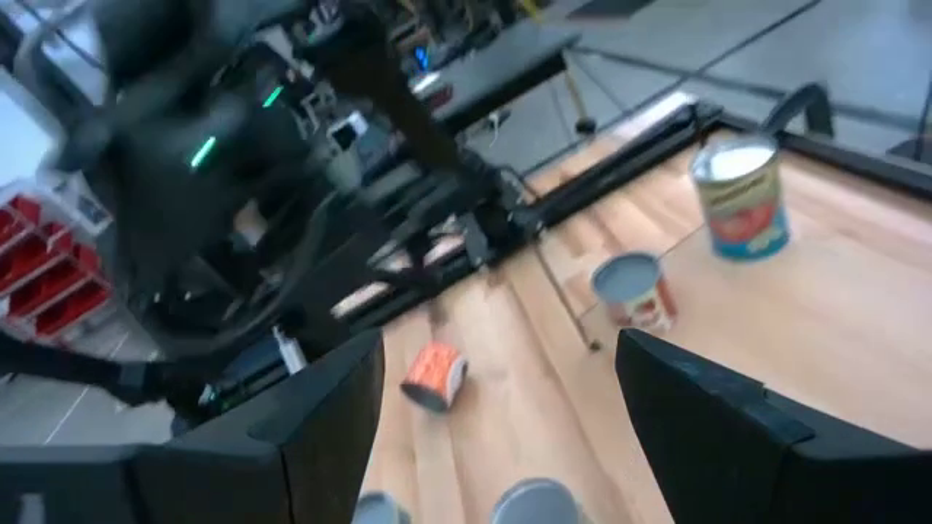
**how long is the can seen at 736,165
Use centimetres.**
About 11.5 cm.

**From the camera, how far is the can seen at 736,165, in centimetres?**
About 41.1 cm.

